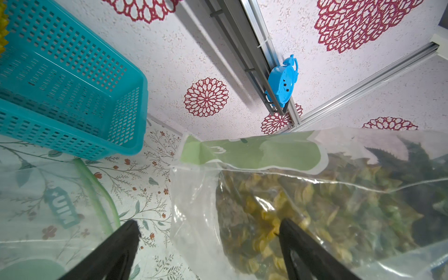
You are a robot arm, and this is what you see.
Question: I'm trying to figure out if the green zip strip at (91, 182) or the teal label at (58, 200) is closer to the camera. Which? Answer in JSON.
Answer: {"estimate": "teal label"}

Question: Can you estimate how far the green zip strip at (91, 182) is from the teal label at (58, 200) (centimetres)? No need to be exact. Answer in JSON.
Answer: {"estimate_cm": 5}

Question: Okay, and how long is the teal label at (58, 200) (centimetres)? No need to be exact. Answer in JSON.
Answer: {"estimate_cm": 6}

